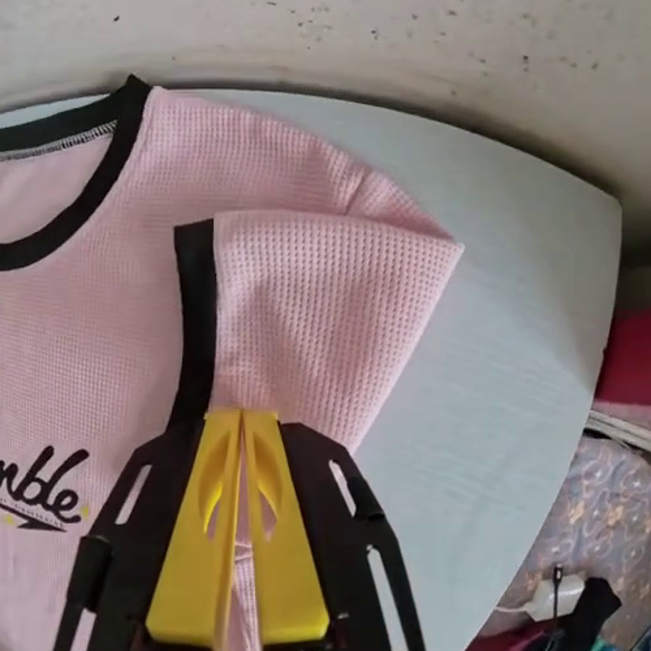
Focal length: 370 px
the surface at 146,107 z distance from camera (cm):
21.5
the surface at 382,429 camera depth (cm):
22.4
the surface at 346,189 depth value (cm):
21.5
depth reading for the surface at 330,197 (cm):
21.7
estimated depth of the surface at 410,543 (cm):
22.6
depth of the surface at 65,548 (cm):
22.5
